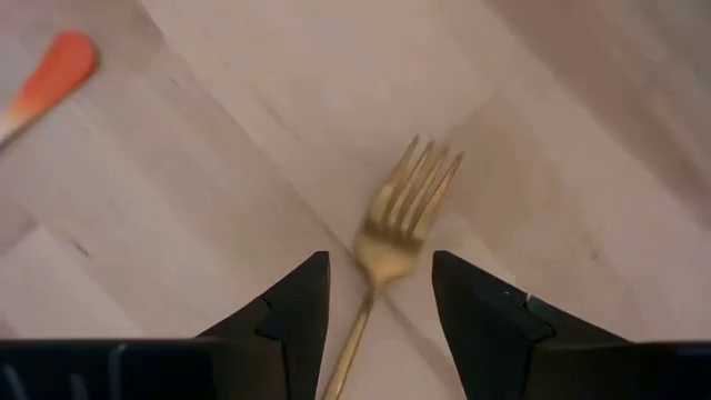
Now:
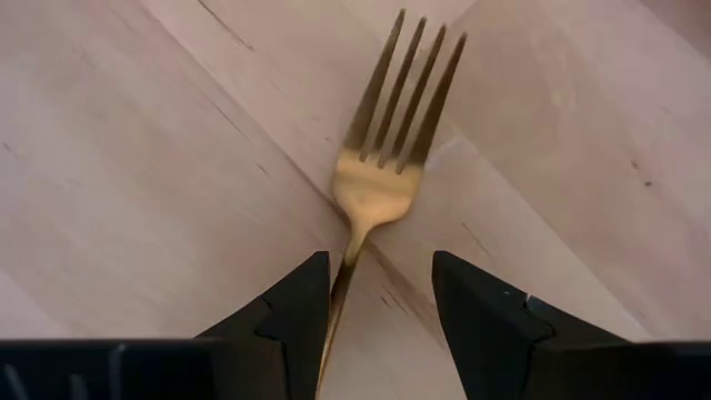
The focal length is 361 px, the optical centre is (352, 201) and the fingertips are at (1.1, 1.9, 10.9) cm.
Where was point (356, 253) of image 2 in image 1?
[371, 299]
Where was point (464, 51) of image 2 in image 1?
[462, 162]
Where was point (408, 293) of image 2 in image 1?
[411, 333]
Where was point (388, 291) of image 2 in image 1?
[397, 331]
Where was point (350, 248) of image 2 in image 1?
[367, 295]
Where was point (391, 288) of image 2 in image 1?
[400, 329]
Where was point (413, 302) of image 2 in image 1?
[418, 342]
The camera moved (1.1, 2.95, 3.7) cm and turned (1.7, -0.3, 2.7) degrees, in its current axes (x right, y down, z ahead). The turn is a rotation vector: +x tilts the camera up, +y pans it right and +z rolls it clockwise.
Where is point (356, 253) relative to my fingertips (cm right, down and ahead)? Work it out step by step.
Same point in image 1: (371, 299)
Lens distortion: small
With the camera's turn undone = (371, 299) rotated by (-1.7, 0.3, -2.7) degrees = (378, 310)
Shift in y = 310 - 253 = 57 px
Pixels from centre = 310 - 201 = 109 px
Depth = (focal length · move down - pixels from centre · move ahead) / shift = (361 · 2.95 - 109 · 3.7) / 57 = (1064.95 - 403.3) / 57 = 661.65 / 57 = 11.6 cm
Right of the camera = (x - centre x) · depth / focal length = (356 - 352) · 11.6 / 361 = 0.1 cm
Down from the camera = (y - centre y) · depth / focal length = (253 - 201) · 11.6 / 361 = 1.7 cm
Offset = (right, down, depth) - fingertips = (0.1, 1.7, 11.6) - (1.1, 1.9, 10.9) = (-1.0, -0.2, 0.7) cm
Would closing now pinch that exact spot? maybe
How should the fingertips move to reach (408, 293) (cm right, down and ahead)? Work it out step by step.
Same point in image 1: (411, 333)
Lens distortion: small
With the camera's turn undone = (411, 333) rotated by (-1.7, 0.3, -2.7) degrees = (420, 342)
Shift in y = 342 - 293 = 49 px
Pixels from centre = 342 - 201 = 141 px
Depth = (focal length · move down - pixels from centre · move ahead) / shift = (361 · 2.95 - 141 · 3.7) / 49 = (1064.95 - 521.7) / 49 = 543.25 / 49 = 11.1 cm
Right of the camera = (x - centre x) · depth / focal length = (408 - 352) · 11.1 / 361 = 1.7 cm
Down from the camera = (y - centre y) · depth / focal length = (293 - 201) · 11.1 / 361 = 2.8 cm
Offset = (right, down, depth) - fingertips = (1.7, 2.8, 11.1) - (1.1, 1.9, 10.9) = (0.6, 0.9, 0.2) cm
Would closing now pinch that exact spot? yes
